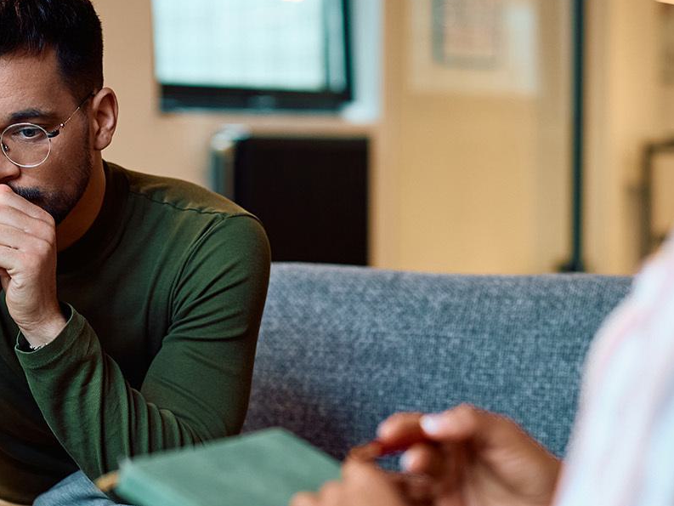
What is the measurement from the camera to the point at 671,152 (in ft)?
23.6

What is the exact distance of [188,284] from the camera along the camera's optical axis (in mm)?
1755

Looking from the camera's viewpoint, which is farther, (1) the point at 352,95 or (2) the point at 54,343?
(1) the point at 352,95

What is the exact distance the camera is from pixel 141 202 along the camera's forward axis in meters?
1.82

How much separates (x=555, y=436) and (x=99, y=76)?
78cm

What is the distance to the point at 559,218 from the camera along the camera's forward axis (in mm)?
7282

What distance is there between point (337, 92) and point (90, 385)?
4449mm

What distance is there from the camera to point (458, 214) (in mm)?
6698

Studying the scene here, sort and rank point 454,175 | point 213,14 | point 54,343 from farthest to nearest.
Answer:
point 454,175 > point 213,14 > point 54,343

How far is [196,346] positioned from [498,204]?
537cm

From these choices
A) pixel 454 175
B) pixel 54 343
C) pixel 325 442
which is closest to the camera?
pixel 54 343

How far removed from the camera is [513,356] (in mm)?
2066

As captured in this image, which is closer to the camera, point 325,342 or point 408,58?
point 325,342

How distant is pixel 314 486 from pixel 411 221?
5393 millimetres

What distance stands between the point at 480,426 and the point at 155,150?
3920 mm

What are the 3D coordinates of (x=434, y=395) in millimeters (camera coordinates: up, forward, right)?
(-200, 2087, 138)

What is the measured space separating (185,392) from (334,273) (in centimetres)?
54

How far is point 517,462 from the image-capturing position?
3.47 ft

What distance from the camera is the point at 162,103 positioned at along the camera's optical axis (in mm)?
5233

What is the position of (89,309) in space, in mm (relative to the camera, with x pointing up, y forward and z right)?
(-67, 1765, -295)

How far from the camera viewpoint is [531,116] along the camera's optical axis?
720cm

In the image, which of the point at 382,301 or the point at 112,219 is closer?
the point at 112,219

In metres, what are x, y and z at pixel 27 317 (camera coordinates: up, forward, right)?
(-0.07, 1.59, -0.33)
